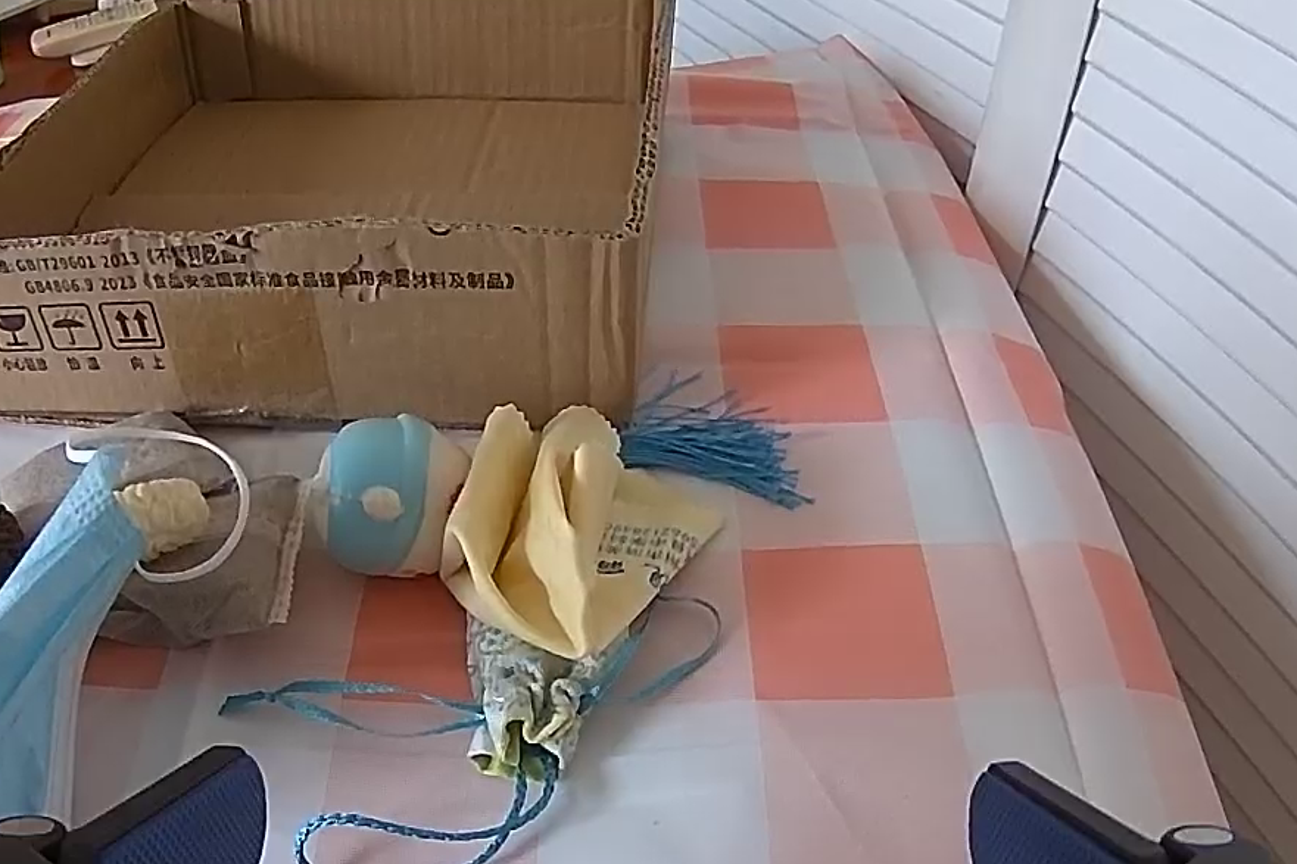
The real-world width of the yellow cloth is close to 2.4 inches.
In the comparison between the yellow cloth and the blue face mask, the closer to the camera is the blue face mask.
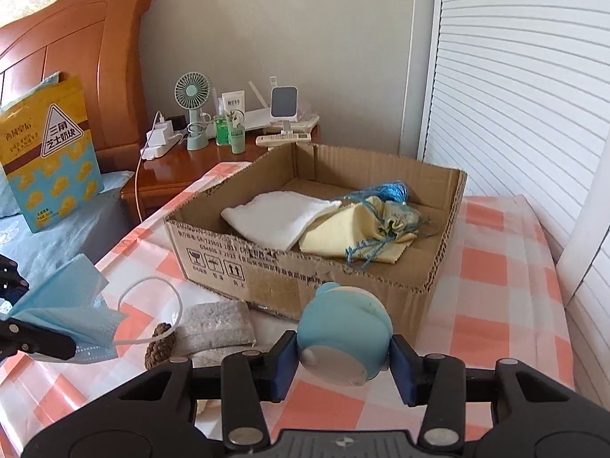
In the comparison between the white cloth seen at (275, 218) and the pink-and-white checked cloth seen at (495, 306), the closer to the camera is the pink-and-white checked cloth.
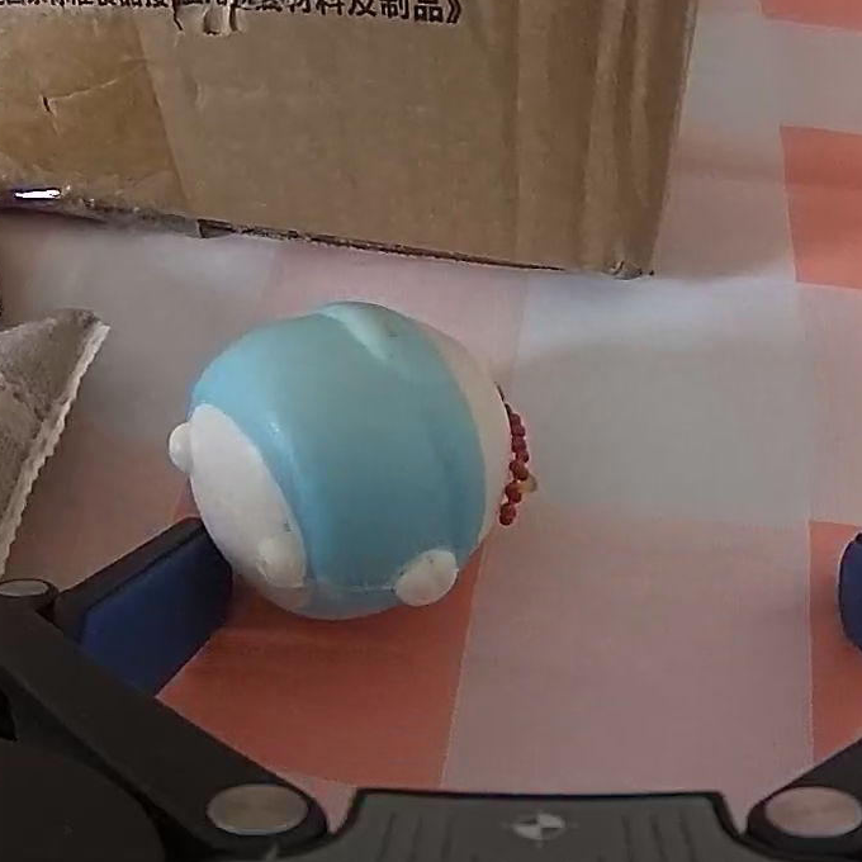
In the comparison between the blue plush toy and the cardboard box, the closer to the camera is the blue plush toy.
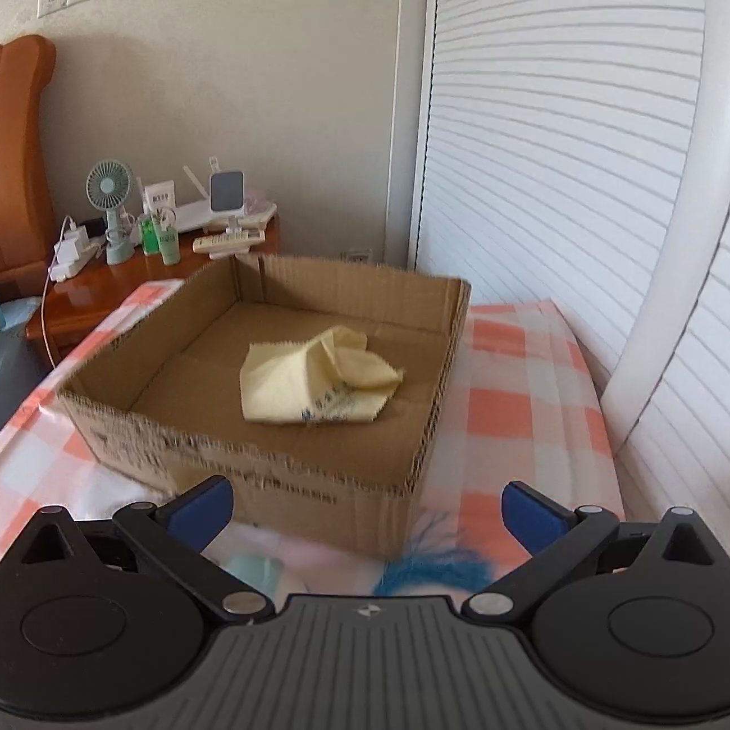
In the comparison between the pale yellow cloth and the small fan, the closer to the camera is the pale yellow cloth.
